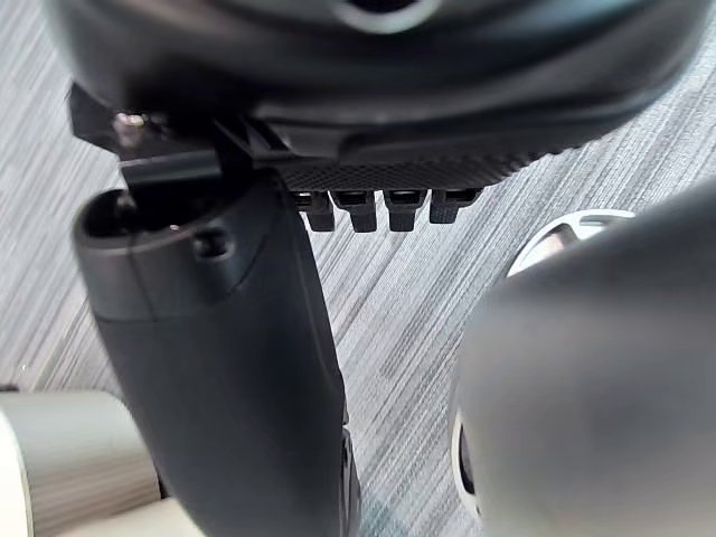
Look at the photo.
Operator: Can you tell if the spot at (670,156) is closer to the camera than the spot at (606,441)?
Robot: No
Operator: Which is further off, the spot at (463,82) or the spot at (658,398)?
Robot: spot at (658,398)
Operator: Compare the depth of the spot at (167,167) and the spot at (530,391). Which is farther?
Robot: spot at (530,391)
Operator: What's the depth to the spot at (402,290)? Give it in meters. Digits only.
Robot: 0.684
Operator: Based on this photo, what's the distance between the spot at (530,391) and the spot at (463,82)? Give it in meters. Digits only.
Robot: 0.076
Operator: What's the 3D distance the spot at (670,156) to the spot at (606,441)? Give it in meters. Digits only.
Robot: 0.668
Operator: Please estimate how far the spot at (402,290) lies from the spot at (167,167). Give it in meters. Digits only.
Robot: 0.645
